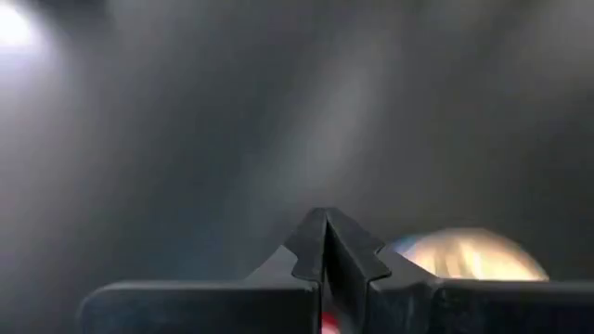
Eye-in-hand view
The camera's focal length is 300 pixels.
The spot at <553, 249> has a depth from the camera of 187 mm.
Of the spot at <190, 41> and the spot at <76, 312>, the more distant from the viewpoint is the spot at <190, 41>.
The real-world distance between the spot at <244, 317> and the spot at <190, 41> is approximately 206 mm.
